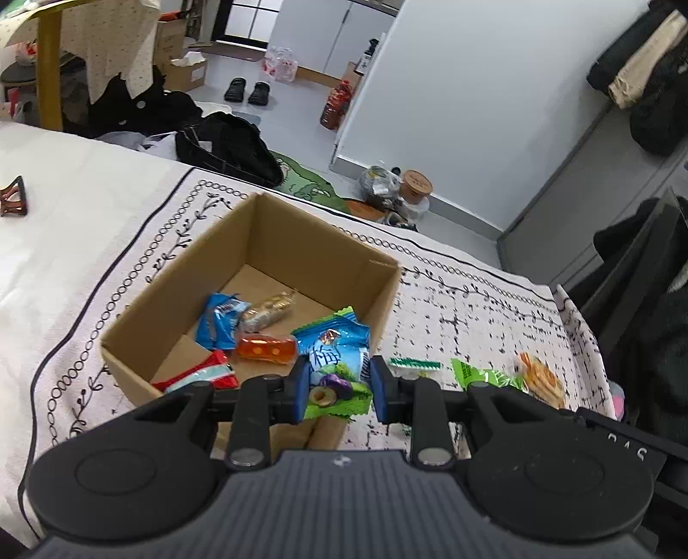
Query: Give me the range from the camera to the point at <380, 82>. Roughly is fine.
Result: 1030 millimeters.
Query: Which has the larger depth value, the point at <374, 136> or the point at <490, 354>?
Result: It's the point at <374, 136>.
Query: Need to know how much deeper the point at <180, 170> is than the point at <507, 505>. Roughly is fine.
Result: Close to 337 millimeters.
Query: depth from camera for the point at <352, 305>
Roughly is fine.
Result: The depth is 313 millimeters.
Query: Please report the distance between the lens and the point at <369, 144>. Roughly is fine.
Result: Maybe 1241 millimeters.
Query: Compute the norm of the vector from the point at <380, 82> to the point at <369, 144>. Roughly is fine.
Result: Roughly 281 millimeters.
